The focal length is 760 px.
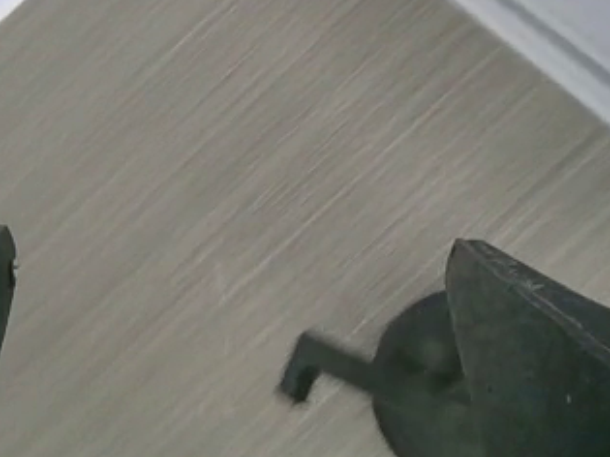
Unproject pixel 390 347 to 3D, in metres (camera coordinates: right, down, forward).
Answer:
(0.047, 0.067, 0.444)

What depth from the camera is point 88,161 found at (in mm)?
550

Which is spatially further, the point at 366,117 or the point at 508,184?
the point at 366,117

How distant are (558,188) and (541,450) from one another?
1.215 ft

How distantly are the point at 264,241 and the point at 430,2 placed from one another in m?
0.198

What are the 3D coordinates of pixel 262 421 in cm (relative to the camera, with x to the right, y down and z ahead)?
(-2.6, 11.5, 46.3)

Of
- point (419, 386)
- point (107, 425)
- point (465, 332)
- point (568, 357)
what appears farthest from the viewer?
point (107, 425)

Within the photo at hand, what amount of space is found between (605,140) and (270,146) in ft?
0.683

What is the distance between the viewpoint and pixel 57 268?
53.1 centimetres

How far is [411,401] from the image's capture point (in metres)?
0.428

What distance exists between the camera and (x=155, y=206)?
524 millimetres

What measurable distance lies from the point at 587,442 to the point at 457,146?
0.397 m

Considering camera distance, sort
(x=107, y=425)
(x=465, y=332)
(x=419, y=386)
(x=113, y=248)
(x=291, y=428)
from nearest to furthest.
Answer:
1. (x=465, y=332)
2. (x=419, y=386)
3. (x=291, y=428)
4. (x=107, y=425)
5. (x=113, y=248)

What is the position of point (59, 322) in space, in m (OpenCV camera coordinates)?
(-0.170, 0.065, 0.518)

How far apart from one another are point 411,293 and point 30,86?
344 mm

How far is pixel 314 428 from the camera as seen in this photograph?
455 millimetres

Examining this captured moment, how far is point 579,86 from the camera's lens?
0.471 m

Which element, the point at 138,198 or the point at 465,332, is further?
the point at 138,198

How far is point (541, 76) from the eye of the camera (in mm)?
481

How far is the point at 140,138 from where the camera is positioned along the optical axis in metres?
0.543

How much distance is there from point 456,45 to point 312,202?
0.460 ft

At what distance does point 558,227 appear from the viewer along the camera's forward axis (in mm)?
452

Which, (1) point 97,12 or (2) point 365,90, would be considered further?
(1) point 97,12
